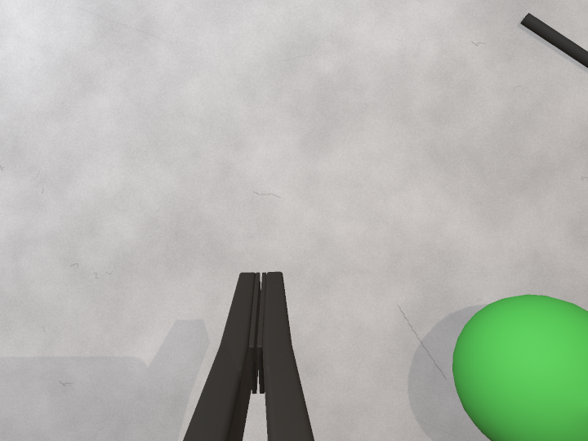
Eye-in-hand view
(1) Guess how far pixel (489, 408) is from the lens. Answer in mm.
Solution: roughly 161 mm
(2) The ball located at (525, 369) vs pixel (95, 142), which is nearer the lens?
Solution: the ball located at (525, 369)
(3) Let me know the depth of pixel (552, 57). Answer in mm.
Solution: roughly 216 mm
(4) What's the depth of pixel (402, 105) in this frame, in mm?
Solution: roughly 218 mm
